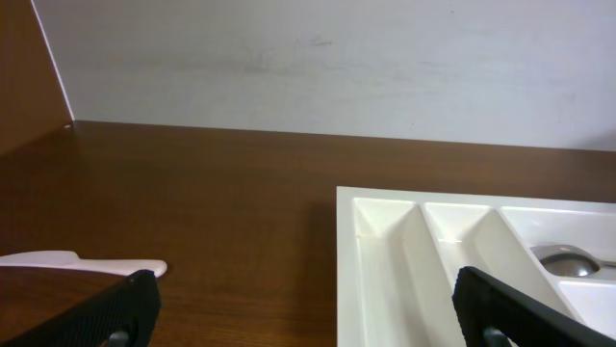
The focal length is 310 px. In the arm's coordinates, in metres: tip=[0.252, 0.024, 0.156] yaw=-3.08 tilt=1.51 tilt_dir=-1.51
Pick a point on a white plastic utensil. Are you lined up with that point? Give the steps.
White plastic utensil: pixel (54, 259)
Where the gripper would land if lowered straight down: below the picture
Error right in the picture ≈ -0.258 m
Error up in the picture ≈ 0.167 m
Picture right, in the arm's axes = (cos(yaw), sin(yaw)) = (cos(-3.08), sin(-3.08)) = (-0.998, -0.062)
Picture up, in the arm's axes = (-sin(yaw), cos(yaw)) = (0.062, -0.998)
Move = error right · picture right + error up · picture up = -0.258 · (-0.998, -0.062) + 0.167 · (0.062, -0.998) = (0.268, -0.151) m
Goal = tip + move = (0.252, 0.024) + (0.268, -0.151) = (0.520, -0.127) m
Distance to move = √(0.268² + (-0.151)²) = 0.308 m
Lined up (within 0.02 m)? 0.308 ≥ 0.02, so no
